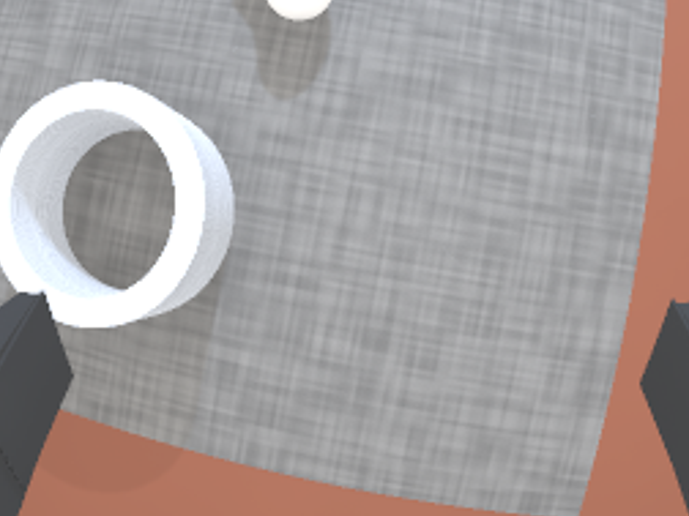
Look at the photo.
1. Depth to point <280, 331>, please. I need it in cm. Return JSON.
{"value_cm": 28.8}
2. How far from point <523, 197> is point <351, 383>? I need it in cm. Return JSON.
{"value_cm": 11.2}
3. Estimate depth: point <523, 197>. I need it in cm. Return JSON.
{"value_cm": 28.0}
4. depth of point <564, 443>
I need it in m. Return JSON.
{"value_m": 0.281}
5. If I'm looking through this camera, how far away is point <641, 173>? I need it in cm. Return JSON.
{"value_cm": 27.6}
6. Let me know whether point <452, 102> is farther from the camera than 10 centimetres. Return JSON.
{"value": true}
